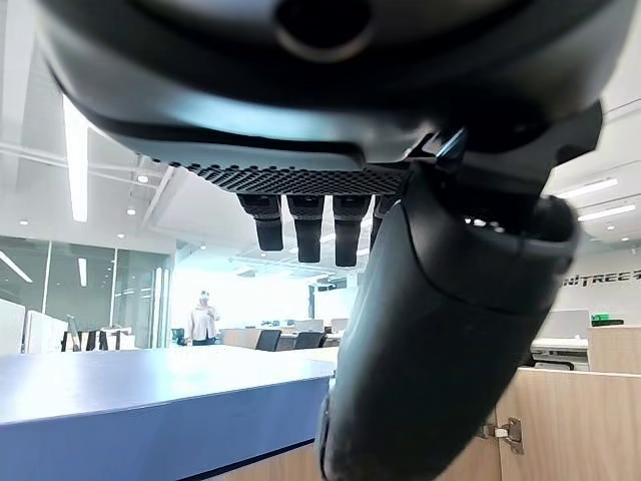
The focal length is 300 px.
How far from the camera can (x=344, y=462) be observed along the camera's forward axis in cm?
7.2

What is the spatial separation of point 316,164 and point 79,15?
4.1cm

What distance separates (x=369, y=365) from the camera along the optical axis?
6.2 centimetres

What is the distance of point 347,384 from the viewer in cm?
6.8

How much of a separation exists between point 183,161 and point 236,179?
0.71 inches

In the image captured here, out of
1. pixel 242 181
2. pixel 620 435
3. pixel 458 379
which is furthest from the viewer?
pixel 620 435

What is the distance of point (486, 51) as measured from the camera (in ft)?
0.129

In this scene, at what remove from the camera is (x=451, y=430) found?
0.203ft

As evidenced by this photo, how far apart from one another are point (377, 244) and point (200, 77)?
0.137 ft

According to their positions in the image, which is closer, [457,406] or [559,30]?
[559,30]

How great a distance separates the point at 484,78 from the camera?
0.138 ft

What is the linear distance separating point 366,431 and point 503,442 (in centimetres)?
61.7

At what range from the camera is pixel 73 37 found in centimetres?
3.9

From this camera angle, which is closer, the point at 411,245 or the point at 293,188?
the point at 411,245

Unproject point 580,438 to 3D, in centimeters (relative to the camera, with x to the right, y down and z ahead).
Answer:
(37.2, 28.2, 45.5)

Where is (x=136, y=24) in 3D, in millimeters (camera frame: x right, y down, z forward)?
(-25, -29, 38)

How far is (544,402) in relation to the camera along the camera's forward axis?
492 mm

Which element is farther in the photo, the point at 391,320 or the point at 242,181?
the point at 242,181

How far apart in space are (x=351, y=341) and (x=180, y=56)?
0.195 ft

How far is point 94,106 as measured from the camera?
50 mm

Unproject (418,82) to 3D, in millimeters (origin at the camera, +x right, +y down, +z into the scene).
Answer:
(12, -24, 43)

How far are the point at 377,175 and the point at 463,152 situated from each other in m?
0.032

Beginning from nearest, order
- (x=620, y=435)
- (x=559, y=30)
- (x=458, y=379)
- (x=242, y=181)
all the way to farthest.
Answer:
1. (x=559, y=30)
2. (x=458, y=379)
3. (x=242, y=181)
4. (x=620, y=435)
